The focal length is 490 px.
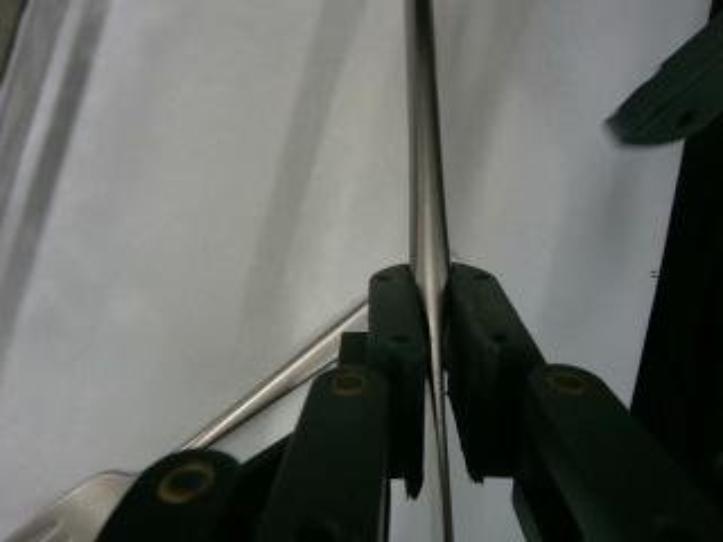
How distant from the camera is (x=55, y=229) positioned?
0.557 ft

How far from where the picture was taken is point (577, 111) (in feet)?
0.593

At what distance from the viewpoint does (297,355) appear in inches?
6.75

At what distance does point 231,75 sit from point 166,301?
8.2 cm

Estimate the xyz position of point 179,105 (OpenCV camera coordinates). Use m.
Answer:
(-0.063, -0.058, 0.174)

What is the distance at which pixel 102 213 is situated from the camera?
17.1 cm

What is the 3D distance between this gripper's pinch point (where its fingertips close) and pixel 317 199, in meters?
0.077

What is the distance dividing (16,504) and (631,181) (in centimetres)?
24.2

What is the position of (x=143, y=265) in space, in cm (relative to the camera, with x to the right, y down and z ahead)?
(-7.4, -0.2, 17.1)

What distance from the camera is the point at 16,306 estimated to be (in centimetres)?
16.8

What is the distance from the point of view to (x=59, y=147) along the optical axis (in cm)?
17.1

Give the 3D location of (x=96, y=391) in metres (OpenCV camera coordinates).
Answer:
(-0.088, 0.040, 0.168)

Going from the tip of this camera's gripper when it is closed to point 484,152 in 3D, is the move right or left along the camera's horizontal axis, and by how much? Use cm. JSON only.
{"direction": "right", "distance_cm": 3.0}

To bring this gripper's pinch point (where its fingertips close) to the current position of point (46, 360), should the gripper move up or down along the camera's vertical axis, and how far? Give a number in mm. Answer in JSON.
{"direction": "down", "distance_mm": 22}

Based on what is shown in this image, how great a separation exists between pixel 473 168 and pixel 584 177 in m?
0.043

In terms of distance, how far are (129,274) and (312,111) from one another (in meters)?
0.084

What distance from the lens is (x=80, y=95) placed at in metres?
0.172

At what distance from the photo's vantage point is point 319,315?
0.566 feet

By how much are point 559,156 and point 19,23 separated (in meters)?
0.193

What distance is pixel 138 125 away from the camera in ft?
0.567

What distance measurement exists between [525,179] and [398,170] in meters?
0.047

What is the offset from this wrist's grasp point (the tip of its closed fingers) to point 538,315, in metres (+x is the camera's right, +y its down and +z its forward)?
(0.049, 0.009, 0.063)
